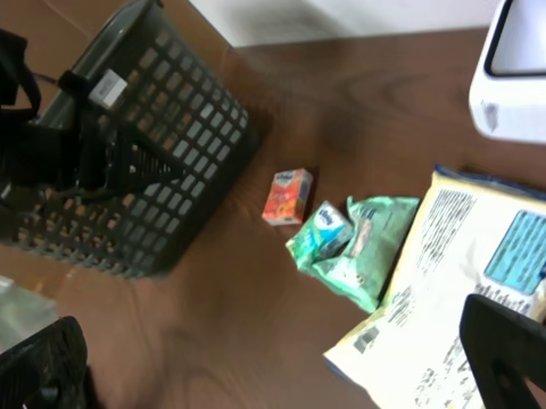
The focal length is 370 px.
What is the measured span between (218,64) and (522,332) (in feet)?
3.288

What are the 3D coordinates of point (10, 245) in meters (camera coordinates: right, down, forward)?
(-0.342, 0.054, 0.467)

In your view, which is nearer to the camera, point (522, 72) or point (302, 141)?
point (522, 72)

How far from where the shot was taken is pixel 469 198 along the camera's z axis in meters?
0.315

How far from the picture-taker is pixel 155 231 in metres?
0.578

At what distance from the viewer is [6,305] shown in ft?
2.912

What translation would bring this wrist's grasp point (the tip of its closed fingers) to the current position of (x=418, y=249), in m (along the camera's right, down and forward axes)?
(0.128, 0.004, 0.227)

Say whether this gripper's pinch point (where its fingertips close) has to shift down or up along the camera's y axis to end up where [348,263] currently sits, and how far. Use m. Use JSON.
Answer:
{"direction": "down", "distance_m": 0.022}

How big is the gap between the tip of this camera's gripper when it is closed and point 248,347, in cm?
37.1

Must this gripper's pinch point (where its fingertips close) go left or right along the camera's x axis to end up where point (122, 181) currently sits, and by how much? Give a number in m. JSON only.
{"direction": "left", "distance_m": 0.131}

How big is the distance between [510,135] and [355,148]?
178mm

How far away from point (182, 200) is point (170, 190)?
0.031 m

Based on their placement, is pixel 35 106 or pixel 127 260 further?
pixel 127 260

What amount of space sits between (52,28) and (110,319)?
0.642 meters

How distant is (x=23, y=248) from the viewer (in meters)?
0.477

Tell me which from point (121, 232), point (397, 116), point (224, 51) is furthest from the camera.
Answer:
point (224, 51)

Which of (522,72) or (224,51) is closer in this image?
(522,72)

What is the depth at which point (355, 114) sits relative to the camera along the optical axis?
0.520m

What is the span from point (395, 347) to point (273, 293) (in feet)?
0.619

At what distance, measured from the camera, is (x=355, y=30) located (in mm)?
608

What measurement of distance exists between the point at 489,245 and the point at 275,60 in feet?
1.971

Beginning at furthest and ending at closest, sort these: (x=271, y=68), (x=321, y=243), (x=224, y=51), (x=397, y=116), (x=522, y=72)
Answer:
(x=224, y=51)
(x=271, y=68)
(x=397, y=116)
(x=321, y=243)
(x=522, y=72)

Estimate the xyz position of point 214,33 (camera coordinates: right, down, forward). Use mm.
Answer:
(-156, -454, 969)

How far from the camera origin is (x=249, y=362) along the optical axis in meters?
0.428

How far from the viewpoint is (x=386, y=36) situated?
564mm

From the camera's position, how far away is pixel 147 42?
0.470 m

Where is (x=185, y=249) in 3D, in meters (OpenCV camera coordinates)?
(-0.150, 0.077, 0.631)
